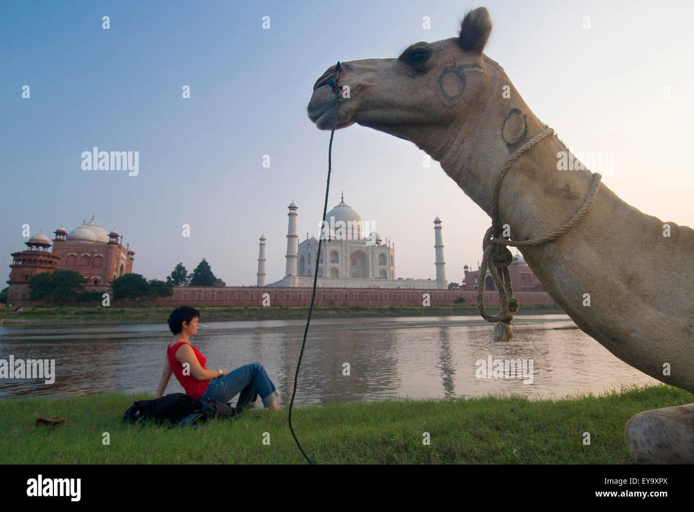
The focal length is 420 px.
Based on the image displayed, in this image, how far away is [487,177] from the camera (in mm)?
1377

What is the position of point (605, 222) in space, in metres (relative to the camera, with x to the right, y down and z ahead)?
(0.76, -0.10, 1.24)

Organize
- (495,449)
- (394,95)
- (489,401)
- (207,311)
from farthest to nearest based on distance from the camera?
(207,311), (489,401), (495,449), (394,95)

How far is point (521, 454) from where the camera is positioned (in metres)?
2.35

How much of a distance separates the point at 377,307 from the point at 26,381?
30219 mm

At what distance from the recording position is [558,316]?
32.5m

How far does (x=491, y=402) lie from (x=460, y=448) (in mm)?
1902

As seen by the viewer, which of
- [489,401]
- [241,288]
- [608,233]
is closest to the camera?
[608,233]

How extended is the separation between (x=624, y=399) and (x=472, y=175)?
3.58 metres

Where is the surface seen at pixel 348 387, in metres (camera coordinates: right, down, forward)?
(0.03, 1.91, 6.09)

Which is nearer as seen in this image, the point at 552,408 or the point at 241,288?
the point at 552,408

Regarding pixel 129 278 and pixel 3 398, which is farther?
pixel 129 278

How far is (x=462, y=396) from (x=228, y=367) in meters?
4.76

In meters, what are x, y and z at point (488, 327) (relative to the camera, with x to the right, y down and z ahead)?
(6.53, 3.30, 19.44)

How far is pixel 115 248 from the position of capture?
4172 centimetres

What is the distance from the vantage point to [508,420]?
9.78 feet

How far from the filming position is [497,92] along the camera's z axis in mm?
1461

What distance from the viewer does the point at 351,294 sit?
129ft

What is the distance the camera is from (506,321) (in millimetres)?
1575

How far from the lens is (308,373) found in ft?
24.2

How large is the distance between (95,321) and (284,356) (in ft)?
66.1

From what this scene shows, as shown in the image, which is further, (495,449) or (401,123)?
(495,449)

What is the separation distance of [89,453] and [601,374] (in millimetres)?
7161
